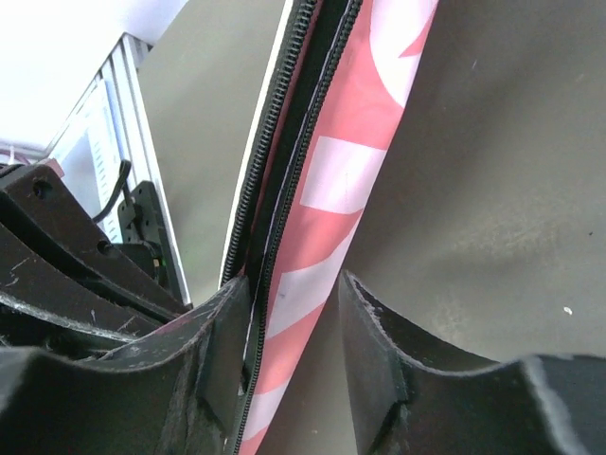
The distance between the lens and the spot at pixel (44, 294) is 5 in.
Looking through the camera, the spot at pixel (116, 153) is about 18 in away.
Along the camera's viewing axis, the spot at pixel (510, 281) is 8 in out.
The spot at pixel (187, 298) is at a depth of 15 in.
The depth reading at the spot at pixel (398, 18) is 5 in.
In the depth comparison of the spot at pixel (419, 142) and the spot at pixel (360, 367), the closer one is the spot at pixel (360, 367).
